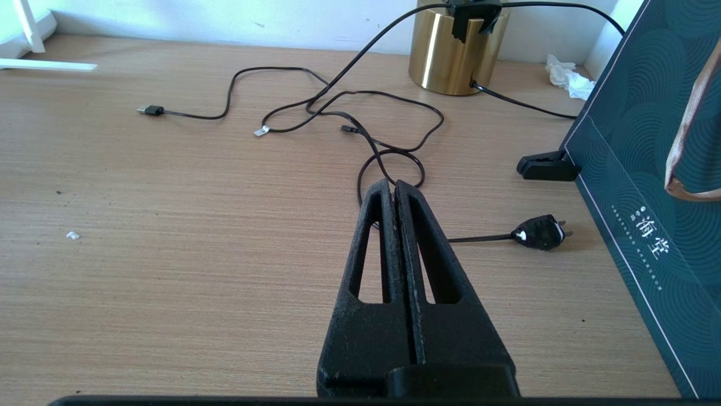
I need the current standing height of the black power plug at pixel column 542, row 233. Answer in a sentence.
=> The black power plug at pixel column 542, row 233 stands 22 mm high.
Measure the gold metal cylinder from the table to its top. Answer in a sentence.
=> As it sits, the gold metal cylinder is 94 mm tall.
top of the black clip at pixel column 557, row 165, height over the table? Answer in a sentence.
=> The top of the black clip at pixel column 557, row 165 is 18 mm above the table.
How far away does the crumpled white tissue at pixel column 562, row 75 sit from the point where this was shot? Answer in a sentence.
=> The crumpled white tissue at pixel column 562, row 75 has a depth from the camera of 525 mm.
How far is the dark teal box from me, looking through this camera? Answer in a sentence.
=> The depth of the dark teal box is 280 mm.
